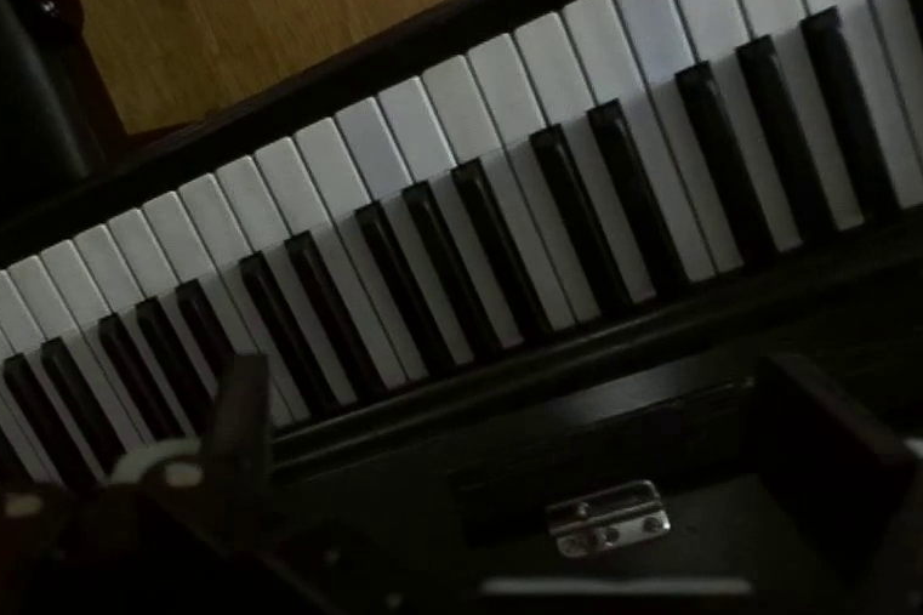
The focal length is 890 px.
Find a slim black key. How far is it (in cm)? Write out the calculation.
Pixel: (608, 123)
Opposite edges: (601, 105), (675, 295)
Size in the image = √((675 − 601)² + (295 − 105)²) = 204 px
Actual size ≈ 10.0 cm
Distance from the camera = focal length × actual size ÷ size in the image = 890 × 10.0 ÷ 204 = 43.6 cm
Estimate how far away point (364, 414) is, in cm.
47.8
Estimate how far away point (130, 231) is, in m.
0.484
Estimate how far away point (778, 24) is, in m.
0.390
